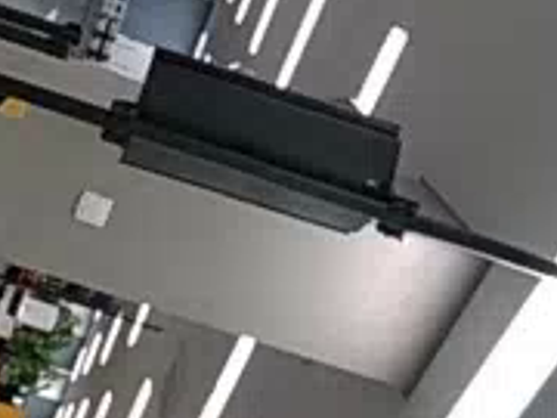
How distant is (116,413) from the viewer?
789.8 cm

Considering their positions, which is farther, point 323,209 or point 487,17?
point 487,17

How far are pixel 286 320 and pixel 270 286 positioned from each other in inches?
6.75

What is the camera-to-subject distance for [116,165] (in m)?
2.459

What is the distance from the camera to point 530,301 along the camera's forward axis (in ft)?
8.365

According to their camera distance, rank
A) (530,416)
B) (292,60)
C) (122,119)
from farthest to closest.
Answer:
(292,60) → (530,416) → (122,119)

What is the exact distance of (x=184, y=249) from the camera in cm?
263.8

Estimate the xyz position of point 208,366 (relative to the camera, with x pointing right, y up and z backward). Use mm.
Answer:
(-616, -1354, -5841)

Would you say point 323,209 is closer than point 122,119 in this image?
No

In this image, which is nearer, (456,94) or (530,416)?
(530,416)

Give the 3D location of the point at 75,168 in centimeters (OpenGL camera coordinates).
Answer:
(-76.2, 14.9, -243.7)

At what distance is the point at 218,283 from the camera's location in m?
2.721

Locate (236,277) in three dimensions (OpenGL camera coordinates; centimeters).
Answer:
(-17.7, -27.1, -272.1)

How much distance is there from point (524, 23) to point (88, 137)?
6.558 ft

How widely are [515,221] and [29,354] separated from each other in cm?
776.6

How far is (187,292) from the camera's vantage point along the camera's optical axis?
271.4 cm

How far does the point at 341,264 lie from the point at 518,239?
64.0 centimetres

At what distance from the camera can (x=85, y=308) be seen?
30.276 feet

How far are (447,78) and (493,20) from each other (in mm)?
371

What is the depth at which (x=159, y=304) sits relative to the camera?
2.732 metres

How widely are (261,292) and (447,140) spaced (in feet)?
4.317

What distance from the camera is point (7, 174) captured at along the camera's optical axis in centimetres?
240.1

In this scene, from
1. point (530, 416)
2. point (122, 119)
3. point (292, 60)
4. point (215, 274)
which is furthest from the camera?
point (292, 60)
